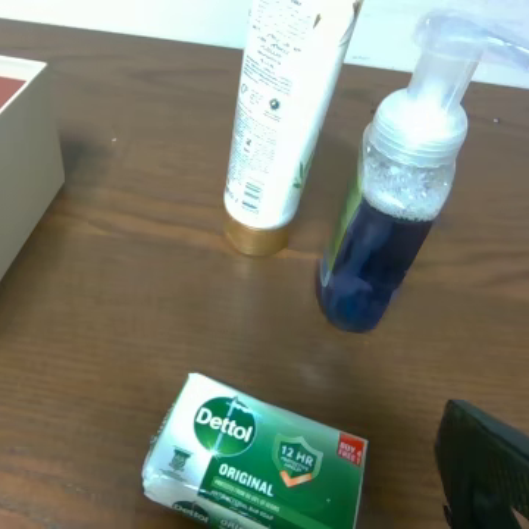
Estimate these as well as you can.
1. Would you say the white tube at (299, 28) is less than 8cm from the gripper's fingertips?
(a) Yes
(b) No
b
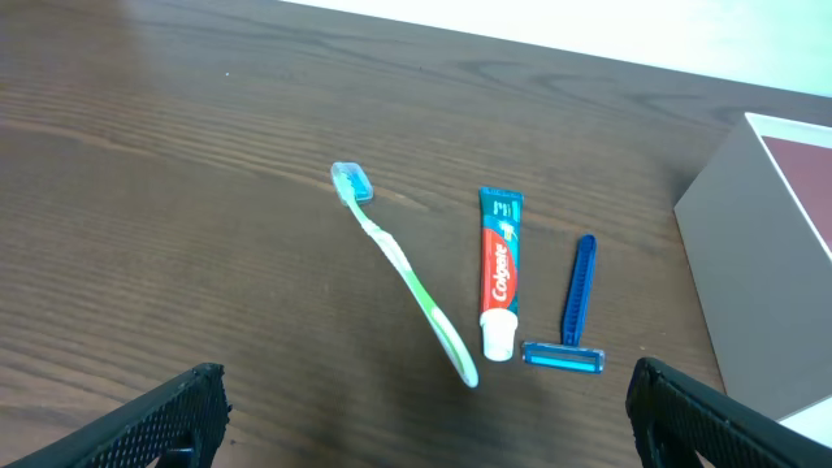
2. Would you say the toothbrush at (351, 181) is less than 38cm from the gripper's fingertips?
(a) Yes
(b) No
a
